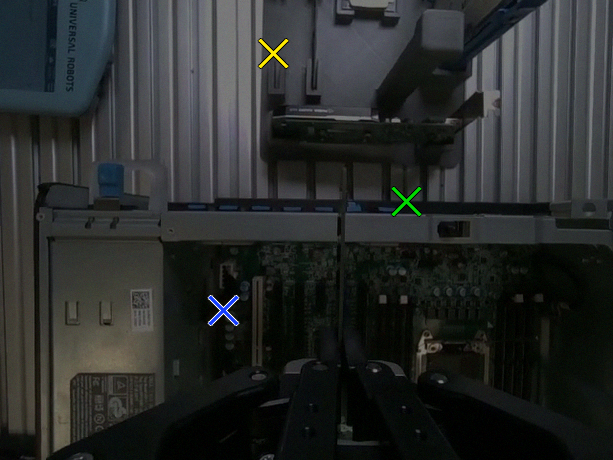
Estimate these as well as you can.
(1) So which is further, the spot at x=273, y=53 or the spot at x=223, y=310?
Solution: The spot at x=273, y=53 sits farther back.
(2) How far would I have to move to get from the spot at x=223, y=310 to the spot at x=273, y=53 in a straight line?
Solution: Approximately 0.26 meters.
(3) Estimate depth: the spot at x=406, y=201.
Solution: About 0.39 meters.
